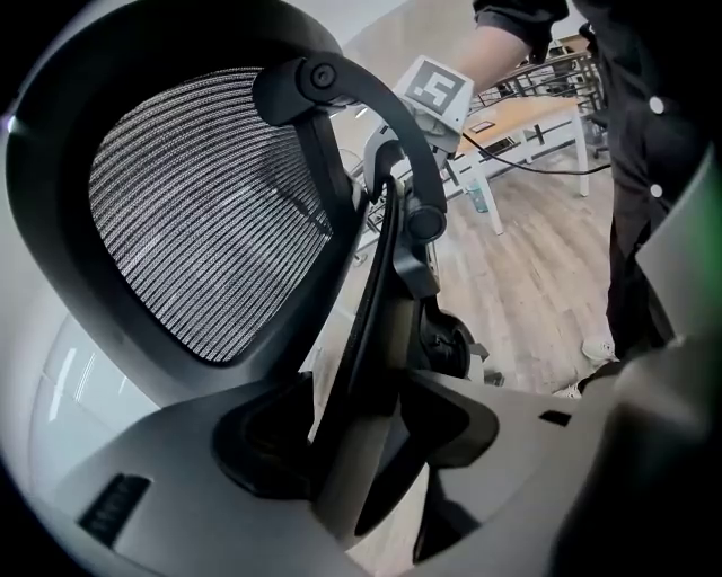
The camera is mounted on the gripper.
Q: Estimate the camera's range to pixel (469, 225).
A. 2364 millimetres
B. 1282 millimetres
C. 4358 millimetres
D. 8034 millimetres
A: B
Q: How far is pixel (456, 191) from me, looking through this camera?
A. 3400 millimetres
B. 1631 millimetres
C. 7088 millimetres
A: B
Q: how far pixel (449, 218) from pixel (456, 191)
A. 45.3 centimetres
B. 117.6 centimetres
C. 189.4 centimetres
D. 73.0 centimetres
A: A
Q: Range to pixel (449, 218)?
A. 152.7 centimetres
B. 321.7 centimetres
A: A
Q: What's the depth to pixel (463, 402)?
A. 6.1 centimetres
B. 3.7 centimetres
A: A
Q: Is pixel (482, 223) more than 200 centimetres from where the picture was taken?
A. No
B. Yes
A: A
